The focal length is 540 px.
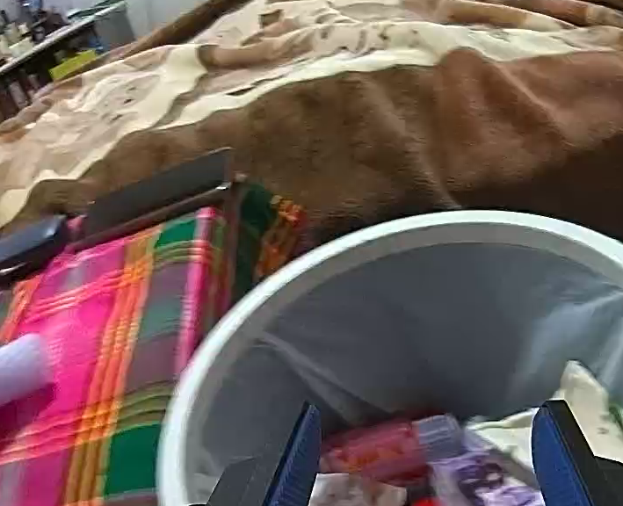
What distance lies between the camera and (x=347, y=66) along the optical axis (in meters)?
0.679

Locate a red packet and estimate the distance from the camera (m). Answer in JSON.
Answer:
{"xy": [373, 446], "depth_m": 0.297}

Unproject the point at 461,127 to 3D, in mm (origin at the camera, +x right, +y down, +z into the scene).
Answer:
(168, -145, 593)

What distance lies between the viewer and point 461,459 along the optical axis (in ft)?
0.824

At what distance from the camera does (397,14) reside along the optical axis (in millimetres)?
1032

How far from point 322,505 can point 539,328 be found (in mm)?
150

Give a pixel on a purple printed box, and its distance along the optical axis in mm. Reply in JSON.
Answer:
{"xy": [496, 503], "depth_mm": 212}

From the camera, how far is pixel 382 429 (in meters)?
0.306

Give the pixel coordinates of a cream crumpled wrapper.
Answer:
(588, 415)

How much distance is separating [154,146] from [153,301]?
37.2cm

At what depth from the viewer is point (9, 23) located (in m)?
2.323

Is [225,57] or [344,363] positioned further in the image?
[225,57]

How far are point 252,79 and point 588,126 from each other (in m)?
0.581

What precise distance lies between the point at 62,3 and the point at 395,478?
289.6cm

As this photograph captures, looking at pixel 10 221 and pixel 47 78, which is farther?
pixel 47 78

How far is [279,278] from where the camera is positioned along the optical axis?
300 millimetres

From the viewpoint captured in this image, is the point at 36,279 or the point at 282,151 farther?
the point at 282,151

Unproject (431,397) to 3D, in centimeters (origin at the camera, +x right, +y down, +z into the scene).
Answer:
(7.4, 9.1, 32.8)

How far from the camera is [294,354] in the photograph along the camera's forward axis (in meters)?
0.304

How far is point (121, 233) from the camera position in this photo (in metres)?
0.441
